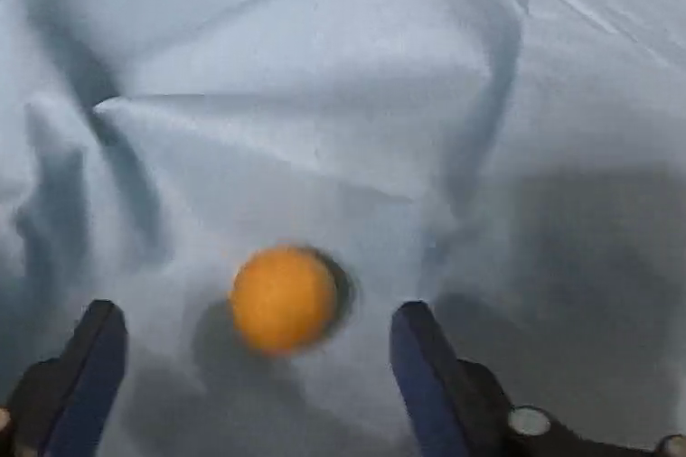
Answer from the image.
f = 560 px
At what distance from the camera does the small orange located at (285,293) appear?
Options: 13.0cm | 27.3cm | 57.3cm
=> 13.0cm
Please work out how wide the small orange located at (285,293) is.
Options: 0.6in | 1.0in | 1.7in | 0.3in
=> 1.0in
